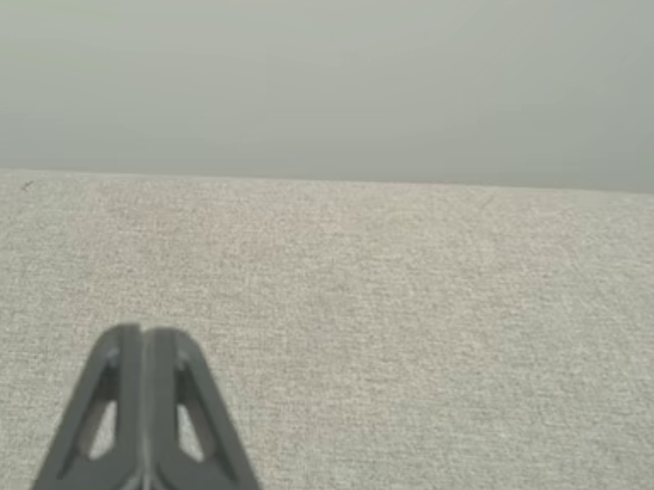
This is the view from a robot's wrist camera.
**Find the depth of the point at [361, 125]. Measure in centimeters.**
68.9 cm.

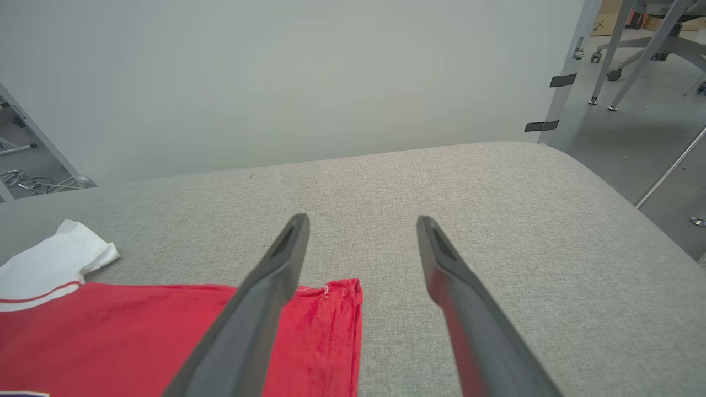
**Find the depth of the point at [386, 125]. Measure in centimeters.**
57.7 cm.

